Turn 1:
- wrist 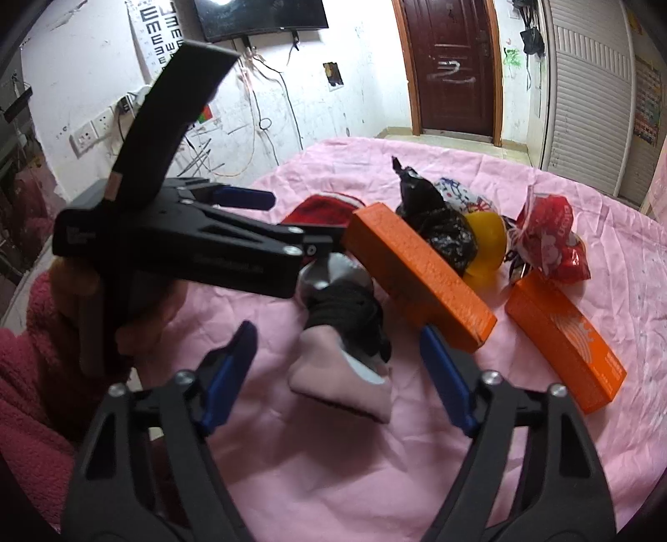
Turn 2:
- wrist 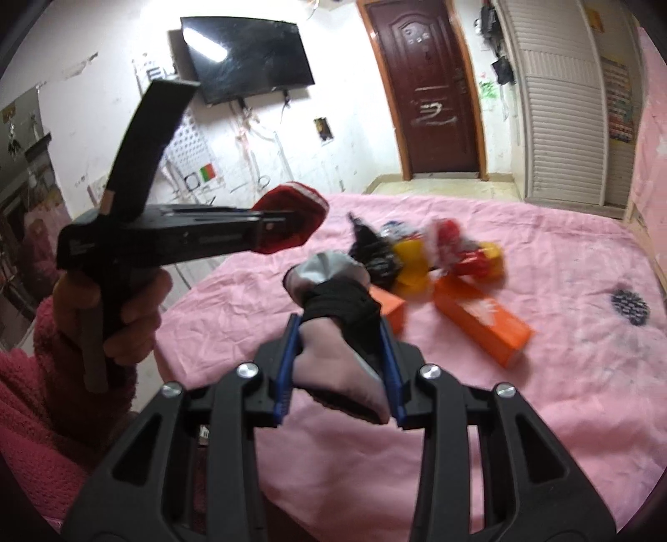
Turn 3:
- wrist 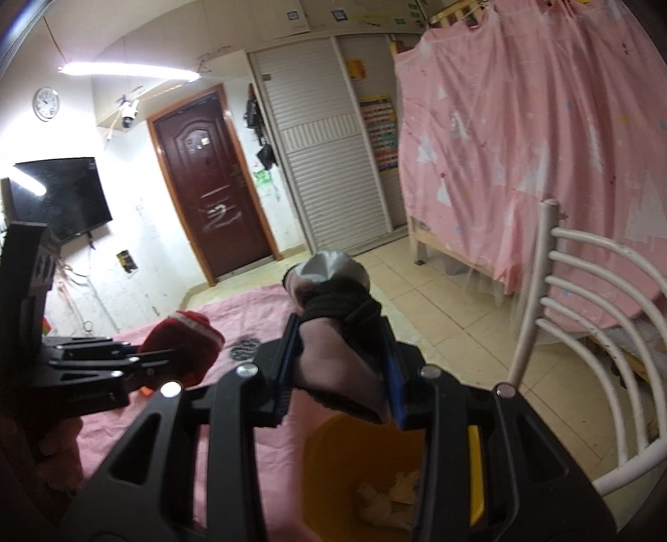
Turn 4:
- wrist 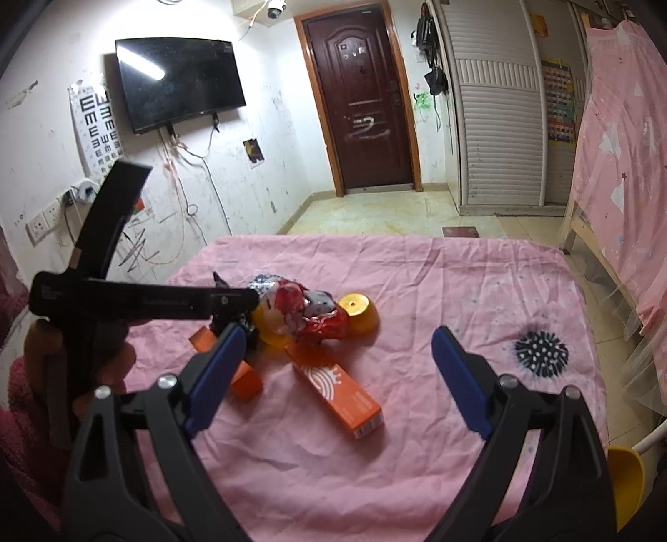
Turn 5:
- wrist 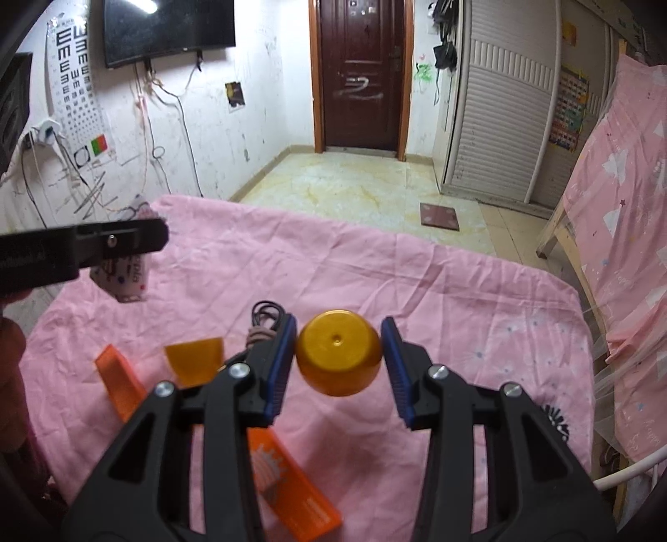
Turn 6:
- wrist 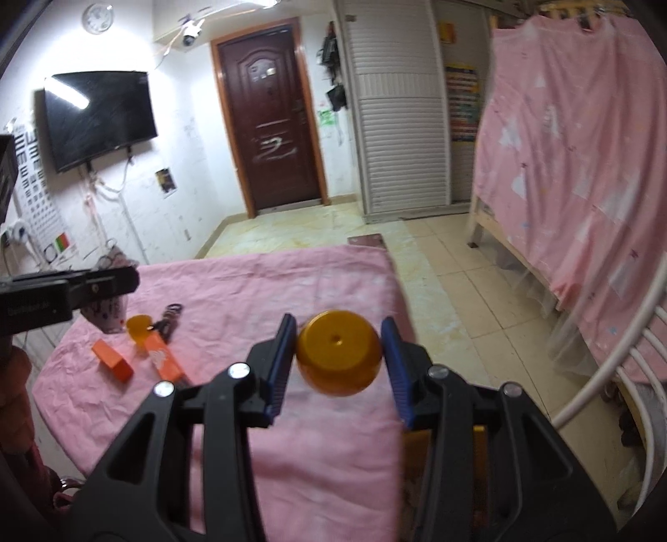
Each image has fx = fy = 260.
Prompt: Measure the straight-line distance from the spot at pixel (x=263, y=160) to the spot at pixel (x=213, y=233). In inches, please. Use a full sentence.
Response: distance from the spot at pixel (x=263, y=160) to the spot at pixel (x=213, y=233) is roughly 36 in

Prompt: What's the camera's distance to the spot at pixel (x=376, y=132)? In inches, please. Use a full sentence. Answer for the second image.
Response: Along the camera's viewing axis, the spot at pixel (x=376, y=132) is 95 in out.

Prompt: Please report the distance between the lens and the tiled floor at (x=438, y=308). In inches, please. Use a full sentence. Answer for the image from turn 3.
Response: Looking through the camera, the tiled floor at (x=438, y=308) is about 55 in away.

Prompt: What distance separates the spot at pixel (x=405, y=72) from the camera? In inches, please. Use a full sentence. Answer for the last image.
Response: The spot at pixel (x=405, y=72) has a depth from the camera of 58 in.

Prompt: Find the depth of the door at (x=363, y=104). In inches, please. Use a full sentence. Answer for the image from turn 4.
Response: Along the camera's viewing axis, the door at (x=363, y=104) is 86 in out.

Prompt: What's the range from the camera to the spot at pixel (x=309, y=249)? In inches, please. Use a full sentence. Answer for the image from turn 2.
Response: From where the picture was taken, the spot at pixel (x=309, y=249) is about 13 in away.

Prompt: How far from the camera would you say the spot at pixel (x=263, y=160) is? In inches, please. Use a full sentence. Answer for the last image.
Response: From where the picture was taken, the spot at pixel (x=263, y=160) is about 96 in away.

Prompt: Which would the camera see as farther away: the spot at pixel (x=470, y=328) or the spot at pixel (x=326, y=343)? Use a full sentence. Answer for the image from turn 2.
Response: Out of the spot at pixel (x=470, y=328) and the spot at pixel (x=326, y=343), the one further from the camera is the spot at pixel (x=470, y=328).

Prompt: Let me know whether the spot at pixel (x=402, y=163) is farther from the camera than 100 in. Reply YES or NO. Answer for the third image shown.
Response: NO

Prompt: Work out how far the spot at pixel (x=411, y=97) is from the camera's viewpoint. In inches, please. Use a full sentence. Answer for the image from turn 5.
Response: The depth of the spot at pixel (x=411, y=97) is 74 in.

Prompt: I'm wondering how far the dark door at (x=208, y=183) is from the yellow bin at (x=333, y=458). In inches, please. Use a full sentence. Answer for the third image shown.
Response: The direct distance between the yellow bin at (x=333, y=458) and the dark door at (x=208, y=183) works out to 109 in.

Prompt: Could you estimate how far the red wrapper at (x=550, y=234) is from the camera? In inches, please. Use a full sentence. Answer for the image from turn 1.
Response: The distance between the camera and the red wrapper at (x=550, y=234) comes out to 4 in.

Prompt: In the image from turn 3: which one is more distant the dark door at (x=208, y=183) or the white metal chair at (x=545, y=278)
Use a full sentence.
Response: Seen from the camera, of the dark door at (x=208, y=183) and the white metal chair at (x=545, y=278) the further one is the dark door.

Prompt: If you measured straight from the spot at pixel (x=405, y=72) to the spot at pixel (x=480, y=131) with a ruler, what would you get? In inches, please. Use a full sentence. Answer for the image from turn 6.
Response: Between the spot at pixel (x=405, y=72) and the spot at pixel (x=480, y=131), the distance is 30 in.

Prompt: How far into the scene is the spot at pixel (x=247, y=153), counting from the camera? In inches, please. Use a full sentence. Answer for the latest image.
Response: The scene depth at the spot at pixel (x=247, y=153) is 94 in.

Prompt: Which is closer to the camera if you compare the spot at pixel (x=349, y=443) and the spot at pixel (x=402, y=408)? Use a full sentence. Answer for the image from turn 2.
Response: Between the spot at pixel (x=349, y=443) and the spot at pixel (x=402, y=408), the one closer to the camera is the spot at pixel (x=402, y=408).

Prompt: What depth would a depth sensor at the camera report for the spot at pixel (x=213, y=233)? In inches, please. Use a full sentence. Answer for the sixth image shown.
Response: The distance from the camera to the spot at pixel (x=213, y=233) is 93 in.

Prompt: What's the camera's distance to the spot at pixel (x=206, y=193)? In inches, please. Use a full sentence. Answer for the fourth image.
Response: Measured from the camera, the spot at pixel (x=206, y=193) is 52 in away.

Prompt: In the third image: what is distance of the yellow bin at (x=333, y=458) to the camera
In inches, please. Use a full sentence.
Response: The camera sees the yellow bin at (x=333, y=458) at a depth of 11 in.

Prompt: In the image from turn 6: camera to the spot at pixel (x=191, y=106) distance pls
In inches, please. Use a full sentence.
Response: The picture puts the spot at pixel (x=191, y=106) at a depth of 75 in.

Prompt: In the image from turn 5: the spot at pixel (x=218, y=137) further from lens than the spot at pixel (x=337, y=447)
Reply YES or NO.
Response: YES

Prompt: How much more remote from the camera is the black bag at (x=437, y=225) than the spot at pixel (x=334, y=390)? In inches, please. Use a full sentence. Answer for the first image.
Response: Measured from the camera, the black bag at (x=437, y=225) sits behind the spot at pixel (x=334, y=390) by 2 in.

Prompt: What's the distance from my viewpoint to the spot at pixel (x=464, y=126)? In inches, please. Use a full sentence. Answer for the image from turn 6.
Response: The picture puts the spot at pixel (x=464, y=126) at a depth of 69 in.

